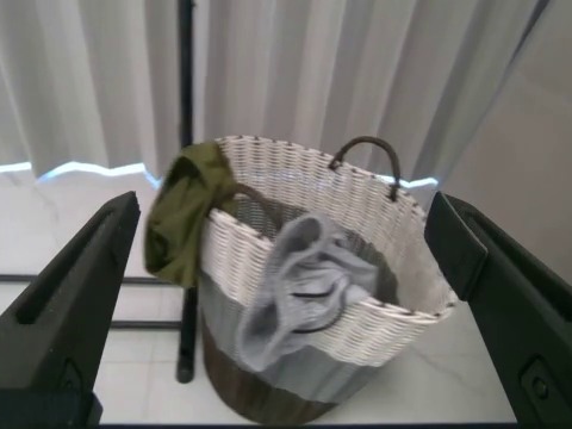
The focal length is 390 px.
Q: For this image, is the surface at (546, 116) less than 3 ft away from the camera?
A: no
Q: Looking at this photo, what's the depth of the surface at (278, 389)? A rough figure will do. Use a full sentence.
A: The depth at the surface at (278, 389) is 2 ft.
Q: Distance from camera to the surface at (5, 190) minus distance to the surface at (219, 216): what is it? A rough figure will do. Use a full sentence.
A: The additional distance from the camera to the surface at (5, 190), beyond the surface at (219, 216), is 2 ft.
Q: Camera distance of the surface at (387, 130)? A rough figure will do. Use a full sentence.
A: The surface at (387, 130) is at a depth of 5 ft.
Q: How far does the camera sit from the surface at (95, 182)? A rough figure will do. Use a full sentence.
A: The camera sees the surface at (95, 182) at a depth of 4 ft.
Q: How much is the distance from the surface at (95, 182) to the surface at (493, 156)? A rough figure will do. Use a full sentence.
A: Taking depth into account, the surface at (95, 182) and the surface at (493, 156) are 4 ft apart.
